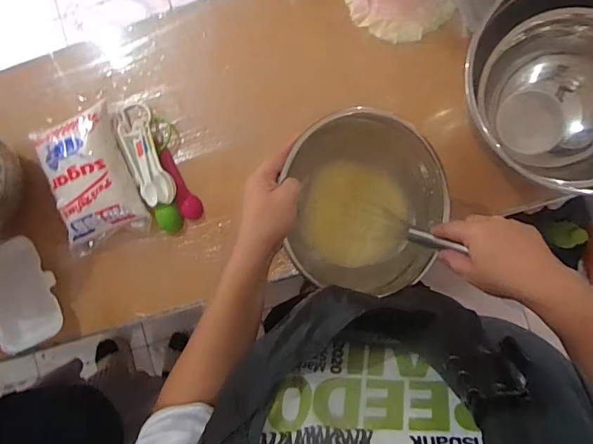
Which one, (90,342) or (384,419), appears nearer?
(384,419)

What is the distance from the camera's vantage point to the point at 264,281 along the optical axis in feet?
1.555

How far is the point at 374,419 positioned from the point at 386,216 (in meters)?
0.363

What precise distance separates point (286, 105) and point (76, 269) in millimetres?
441

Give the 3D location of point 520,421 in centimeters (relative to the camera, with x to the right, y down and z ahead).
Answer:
(13.1, 11.7, 25.1)

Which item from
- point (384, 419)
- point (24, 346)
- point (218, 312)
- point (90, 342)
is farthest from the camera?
point (90, 342)

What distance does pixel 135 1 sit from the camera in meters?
1.465

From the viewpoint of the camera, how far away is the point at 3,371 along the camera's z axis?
1.449 meters

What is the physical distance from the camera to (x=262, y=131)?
71.5 cm

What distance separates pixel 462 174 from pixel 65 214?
618 millimetres

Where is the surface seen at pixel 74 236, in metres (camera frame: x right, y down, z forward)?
(-0.343, 0.022, 0.662)

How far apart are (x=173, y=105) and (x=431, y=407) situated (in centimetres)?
57.9

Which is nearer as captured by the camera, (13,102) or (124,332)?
(13,102)

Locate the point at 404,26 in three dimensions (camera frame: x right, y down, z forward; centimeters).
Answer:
(16.2, -29.4, 64.5)

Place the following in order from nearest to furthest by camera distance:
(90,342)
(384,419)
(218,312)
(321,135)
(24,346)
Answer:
(384,419)
(218,312)
(321,135)
(24,346)
(90,342)

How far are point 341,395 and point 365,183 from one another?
372 mm

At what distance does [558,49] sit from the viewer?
0.533 metres

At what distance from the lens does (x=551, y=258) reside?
0.399 m

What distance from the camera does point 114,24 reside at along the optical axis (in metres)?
1.497

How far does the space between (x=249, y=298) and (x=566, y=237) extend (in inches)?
38.83

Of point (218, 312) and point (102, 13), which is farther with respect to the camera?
point (102, 13)

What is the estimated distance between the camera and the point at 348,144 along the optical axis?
1.997 feet

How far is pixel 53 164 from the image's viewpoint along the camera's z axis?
64.6cm
